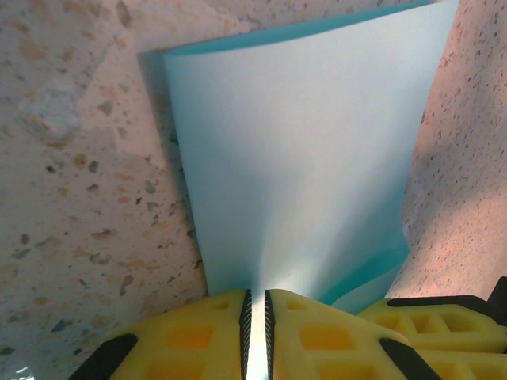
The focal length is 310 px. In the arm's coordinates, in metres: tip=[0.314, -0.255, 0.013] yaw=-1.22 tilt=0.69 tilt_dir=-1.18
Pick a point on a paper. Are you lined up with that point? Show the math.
Paper: pixel (298, 116)
Spot straight below the gripper: (252, 297)
Error right in the image ≈ 0.014 m
Error up in the image ≈ 0.053 m
Image right, in the arm's axes = (cos(yaw), sin(yaw)) = (cos(-1.22), sin(-1.22)) = (0.344, -0.939)
Image up, in the arm's axes = (-sin(yaw), cos(yaw)) = (0.939, 0.344)
Move = error right × image right + error up × image up = 0.014 × (0.344, -0.939) + 0.053 × (0.939, 0.344) = (0.055, 0.005) m
Target = tip + move = (0.314, -0.255) + (0.055, 0.005) = (0.369, -0.250) m
Distance to move = √(0.055² + 0.005²) = 0.055 m
Lined up (within 0.02 m)? 0.055 ≥ 0.02, so no
